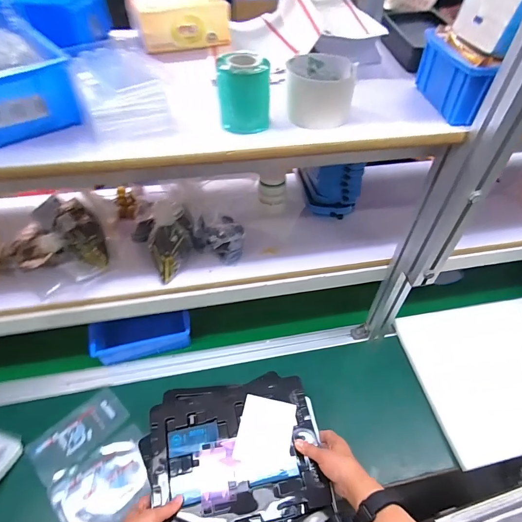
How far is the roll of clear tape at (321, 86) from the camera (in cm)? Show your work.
Edges: (320, 53), (320, 129)
True size ≈ 9.2 cm
Size in pixels = 129 − 53 = 76 px
Focal length ≈ 350 px
Distance from the camera = focal length × true size / size in pixels = 350 × 9.2 / 76 = 42.4 cm
